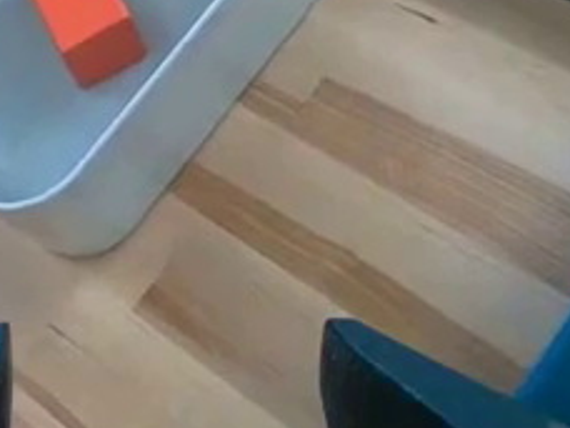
Distance of the spot at column 216, row 391 from the lens?
=> 28.2 cm
Which of these two is further from the camera: the spot at column 338, row 366, the spot at column 178, row 28?
=> The spot at column 178, row 28
Find the depth of the spot at column 88, row 31.
=> 29.3 cm
Tell me the distance from the camera to the spot at column 198, row 301.
=> 29.2 cm
How far does the camera sit from the spot at column 363, row 188?
=> 30.5 cm
